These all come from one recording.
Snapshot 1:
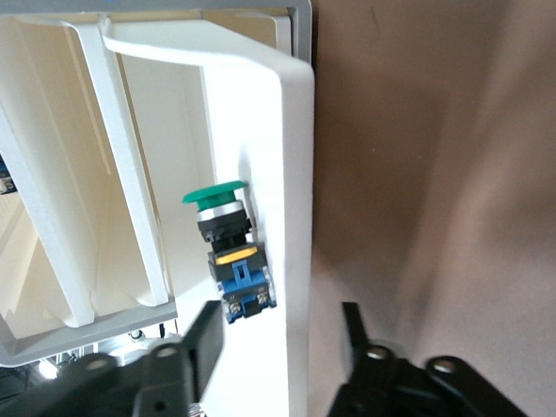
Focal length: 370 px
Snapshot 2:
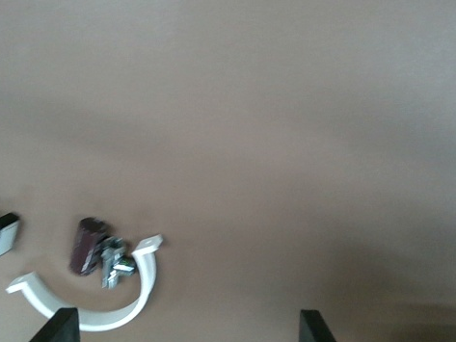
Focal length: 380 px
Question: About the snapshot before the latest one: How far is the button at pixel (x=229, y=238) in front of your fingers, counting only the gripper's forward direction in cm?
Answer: approx. 5.3 cm

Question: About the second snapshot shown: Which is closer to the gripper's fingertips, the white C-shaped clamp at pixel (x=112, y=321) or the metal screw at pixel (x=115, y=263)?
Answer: the metal screw

